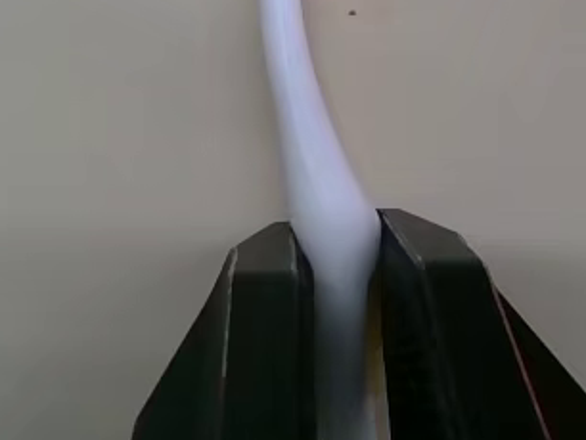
Along the camera's viewing axis, pixel (x=253, y=347) is three inches out.
The camera sees the slim pale plastic toothbrush at pixel (x=309, y=132) at a depth of four inches.
Out of pixel (x=533, y=408) and pixel (x=326, y=410), the one further from the camera is pixel (x=326, y=410).
Between pixel (x=253, y=347) and pixel (x=533, y=408), the distance is one inch.
The range from the camera to pixel (x=200, y=349) is three inches.
Measured from the camera, pixel (x=313, y=194) is four inches away.
In camera coordinates, pixel (x=349, y=299) has a depth of three inches.
